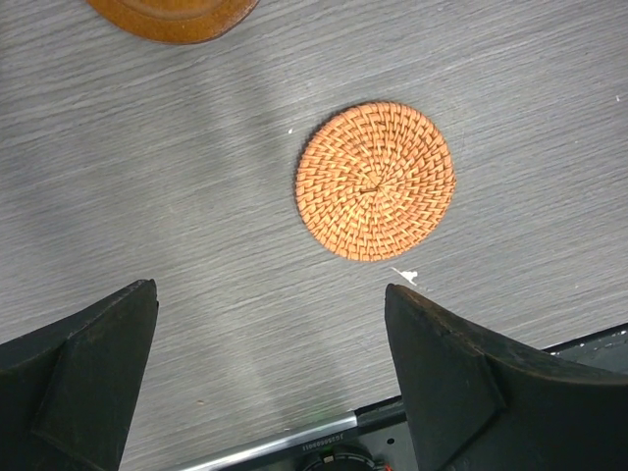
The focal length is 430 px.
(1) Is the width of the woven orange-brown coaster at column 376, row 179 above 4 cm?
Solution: Yes.
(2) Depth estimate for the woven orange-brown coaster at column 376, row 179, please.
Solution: 25.8 cm.
